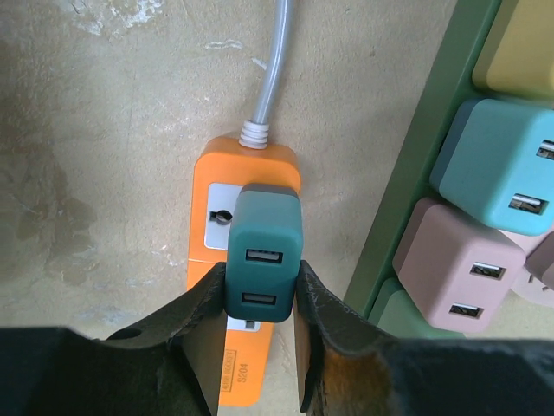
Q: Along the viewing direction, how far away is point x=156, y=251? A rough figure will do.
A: approximately 20 centimetres
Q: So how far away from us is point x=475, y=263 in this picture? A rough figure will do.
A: approximately 12 centimetres
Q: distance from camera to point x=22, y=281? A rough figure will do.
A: approximately 20 centimetres
